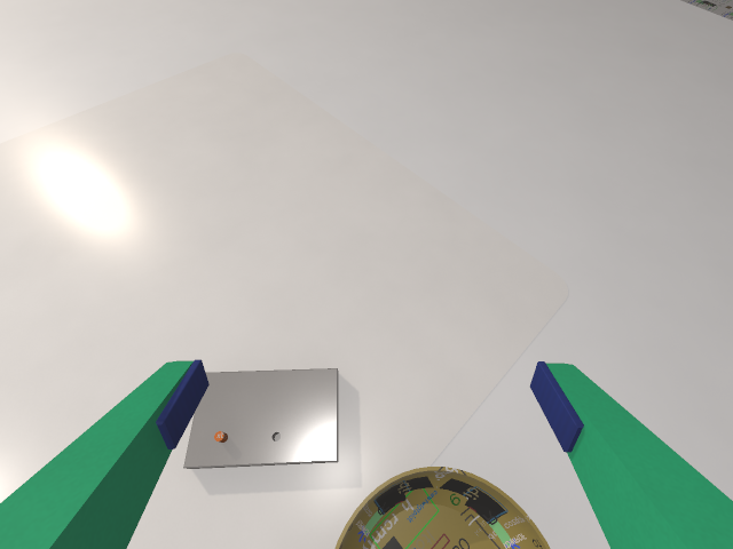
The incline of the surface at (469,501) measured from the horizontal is 49°.
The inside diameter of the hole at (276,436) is 4 mm.
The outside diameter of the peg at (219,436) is 4 mm.
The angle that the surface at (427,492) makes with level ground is 48°.
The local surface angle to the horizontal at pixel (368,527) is 49°.
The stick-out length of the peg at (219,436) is 6 mm.
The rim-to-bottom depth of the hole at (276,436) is 6 mm.
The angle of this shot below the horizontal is 59°.
